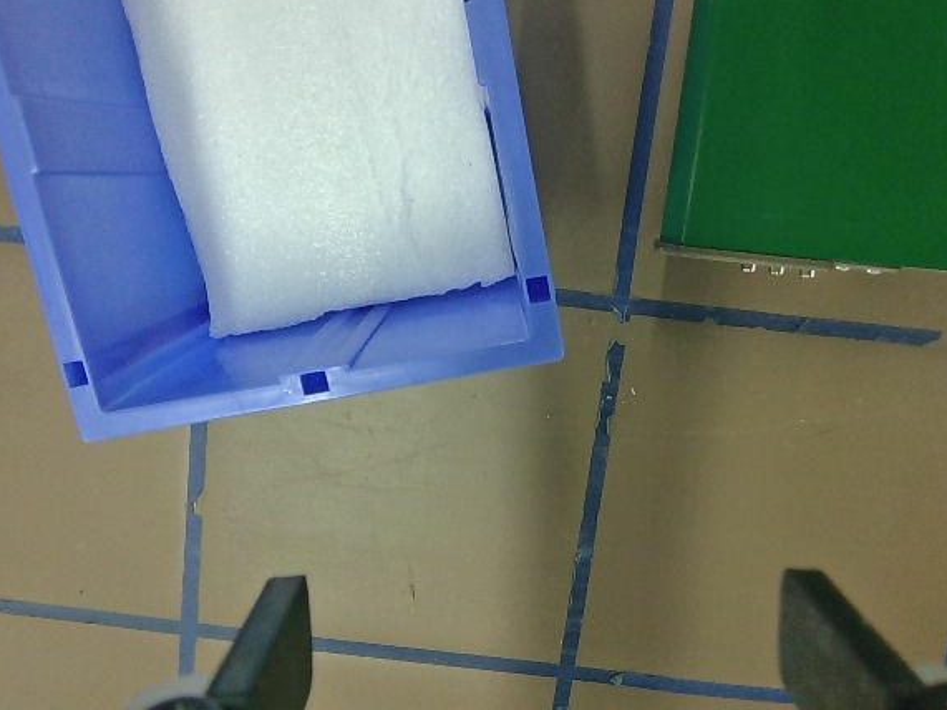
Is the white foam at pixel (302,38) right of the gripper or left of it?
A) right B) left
B
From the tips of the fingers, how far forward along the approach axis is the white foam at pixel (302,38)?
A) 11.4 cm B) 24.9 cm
B
